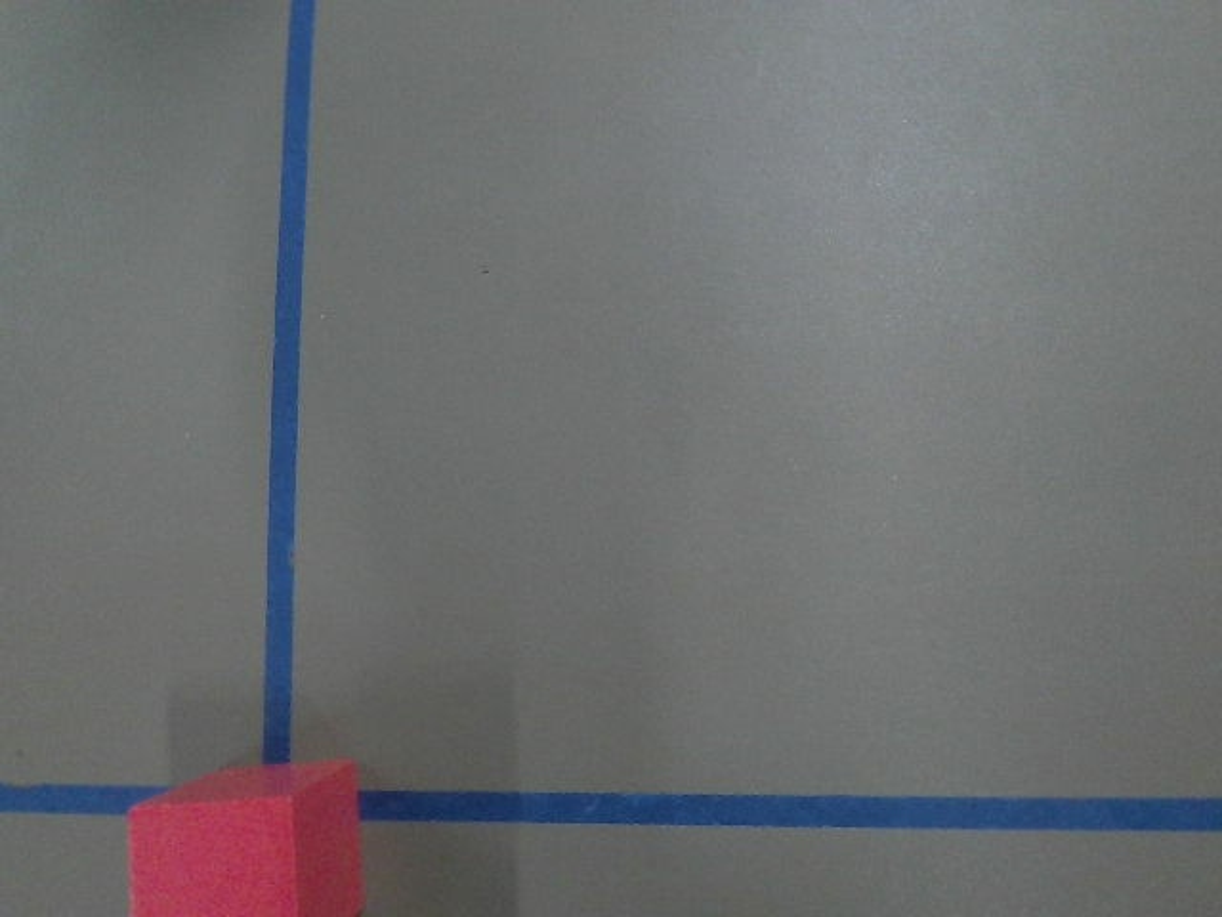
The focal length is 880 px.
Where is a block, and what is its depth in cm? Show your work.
Position in the image: (260, 841)
Endpoints: (130, 845), (358, 838)
Span in the image = √((358 - 130)² + (845 - 838)²) = 228 px
Real span ≈ 6.8 cm
Distance = focal length · real span / span in the image = 880 · 6.8 / 228 = 26.2 cm
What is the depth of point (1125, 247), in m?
0.301
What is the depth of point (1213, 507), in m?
0.288
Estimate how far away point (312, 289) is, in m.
0.329
